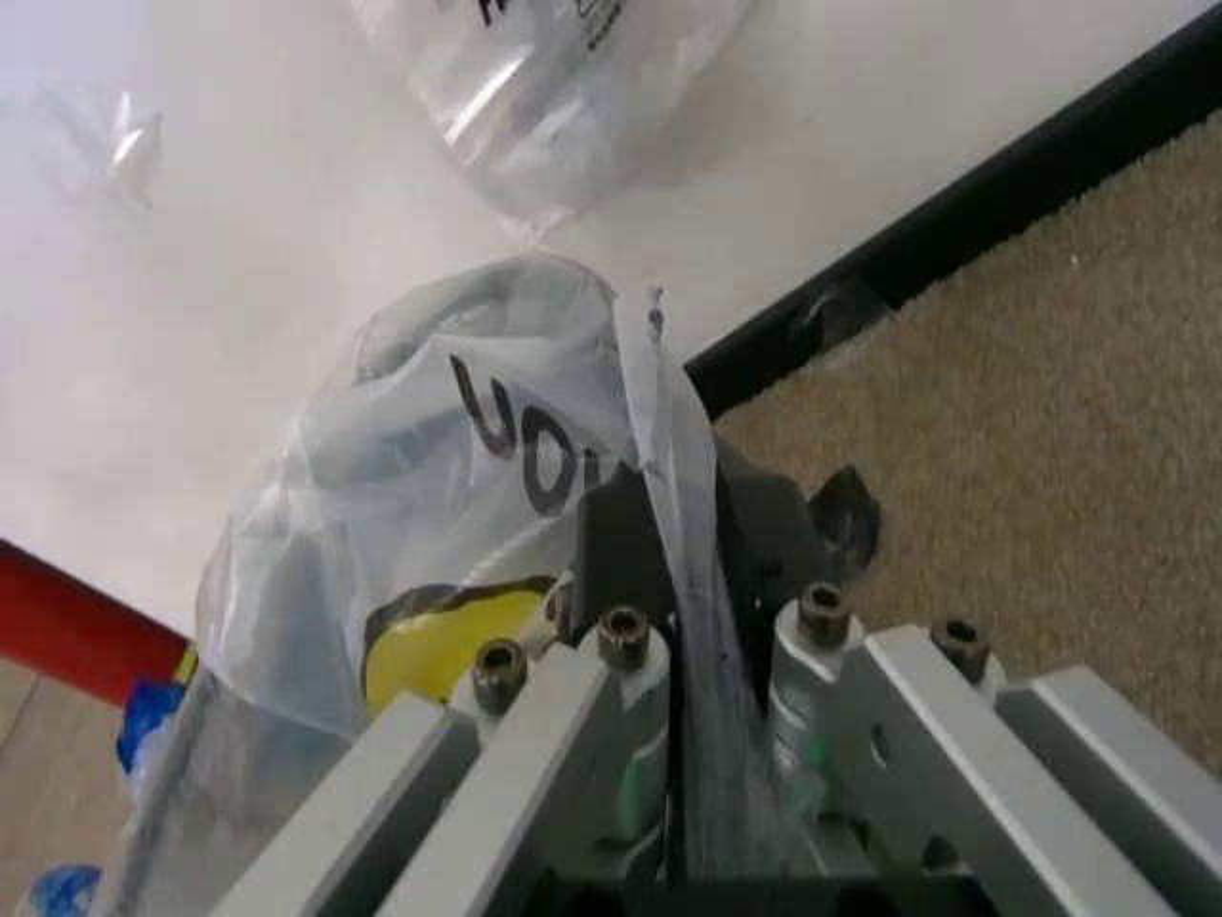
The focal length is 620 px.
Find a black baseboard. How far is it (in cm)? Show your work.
Pixel: (1169, 90)
Edges: (950, 186), (990, 247)
Apparent size = √((990 - 950)² + (247 - 186)²) = 73 px
Actual size ≈ 4.5 cm
Depth = focal length · actual size / apparent size = 620 · 4.5 / 73 = 38.2 cm
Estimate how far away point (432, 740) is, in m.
0.073
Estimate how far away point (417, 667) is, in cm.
16.8
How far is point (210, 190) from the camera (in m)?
0.407
